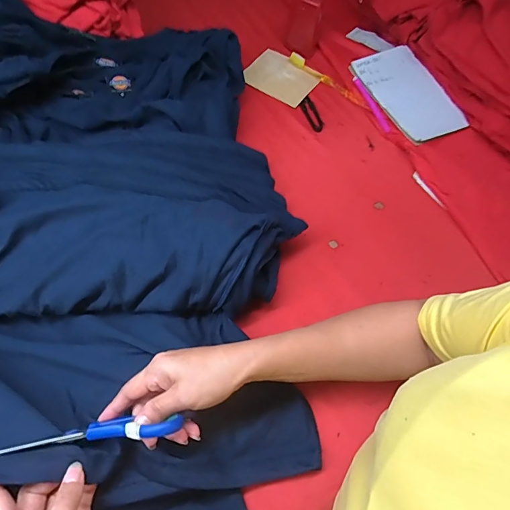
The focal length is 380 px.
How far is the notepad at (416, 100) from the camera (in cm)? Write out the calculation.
Edge pixels: (375, 53), (443, 136)
Actual size parallel to the image plane ~ 18.5 cm
Size in pixels = sqrt((443 - 375)**2 + (136 - 53)**2) = 107 px
Distance from the camera = focal length * actual size / size in pixels = 380 * 18.5 / 107 = 65.7 cm
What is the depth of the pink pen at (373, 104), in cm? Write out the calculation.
Edge pixels: (355, 76), (390, 132)
Actual size parallel to the image plane ~ 11.3 cm
Size in pixels = sqrt((390 - 355)**2 + (132 - 76)**2) = 66 px
Distance from the camera = focal length * actual size / size in pixels = 380 * 11.3 / 66 = 65.1 cm
